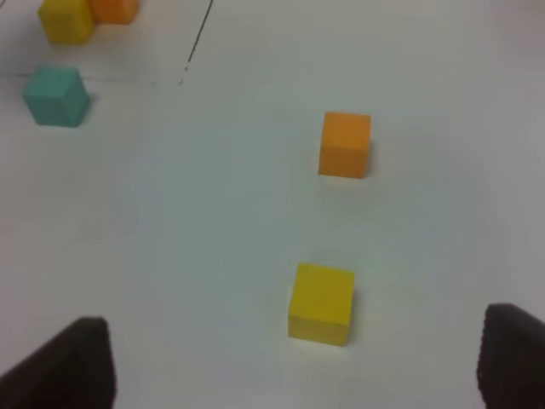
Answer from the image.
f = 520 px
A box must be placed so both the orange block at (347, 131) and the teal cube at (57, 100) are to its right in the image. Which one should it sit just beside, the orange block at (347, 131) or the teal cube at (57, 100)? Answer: the teal cube
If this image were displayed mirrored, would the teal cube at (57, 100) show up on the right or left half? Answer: right
